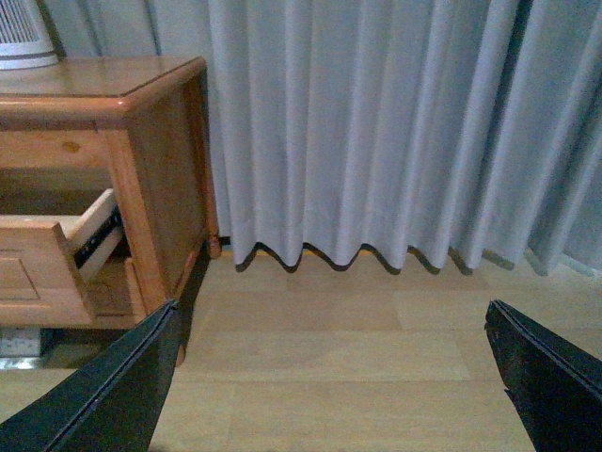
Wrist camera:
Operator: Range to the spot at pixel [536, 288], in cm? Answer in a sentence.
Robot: The estimated depth of the spot at pixel [536, 288] from the camera is 91.8 cm.
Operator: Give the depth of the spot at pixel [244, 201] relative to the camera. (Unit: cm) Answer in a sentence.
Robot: The camera sees the spot at pixel [244, 201] at a depth of 89.3 cm.
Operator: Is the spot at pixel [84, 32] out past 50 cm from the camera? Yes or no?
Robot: yes
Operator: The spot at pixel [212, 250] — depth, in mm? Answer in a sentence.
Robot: The z-distance from the camera to the spot at pixel [212, 250] is 987 mm.
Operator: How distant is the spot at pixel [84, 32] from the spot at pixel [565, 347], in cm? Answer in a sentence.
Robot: Measured point to point, the spot at pixel [565, 347] and the spot at pixel [84, 32] are 95.5 cm apart.
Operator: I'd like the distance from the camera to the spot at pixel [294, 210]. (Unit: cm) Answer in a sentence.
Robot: The camera is separated from the spot at pixel [294, 210] by 90.3 cm.
